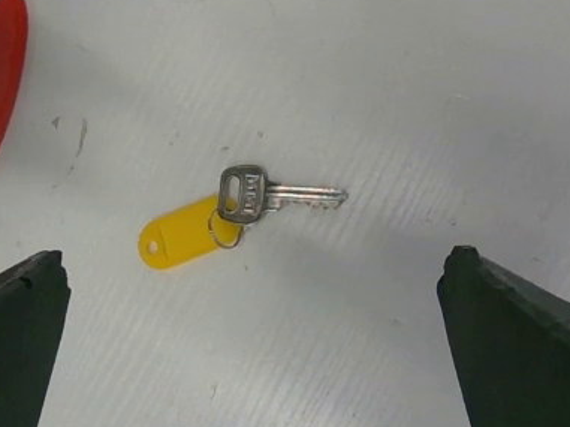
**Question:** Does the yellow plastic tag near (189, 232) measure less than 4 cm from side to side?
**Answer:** Yes

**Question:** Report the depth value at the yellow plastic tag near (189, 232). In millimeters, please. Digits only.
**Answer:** 276

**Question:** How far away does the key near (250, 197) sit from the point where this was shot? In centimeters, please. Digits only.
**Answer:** 26.7

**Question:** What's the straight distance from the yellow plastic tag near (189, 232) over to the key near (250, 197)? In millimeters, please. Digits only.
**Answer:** 32

